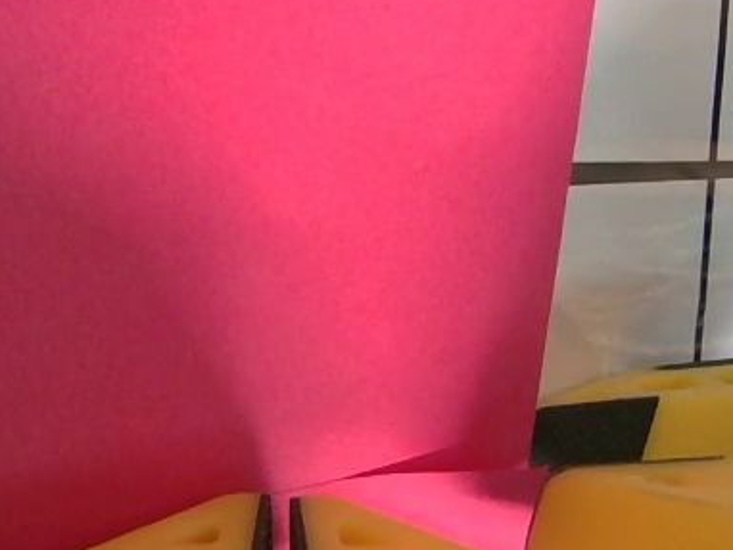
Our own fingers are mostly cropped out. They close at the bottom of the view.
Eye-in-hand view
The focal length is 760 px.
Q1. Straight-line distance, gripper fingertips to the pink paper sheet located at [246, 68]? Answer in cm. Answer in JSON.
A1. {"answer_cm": 5.6}

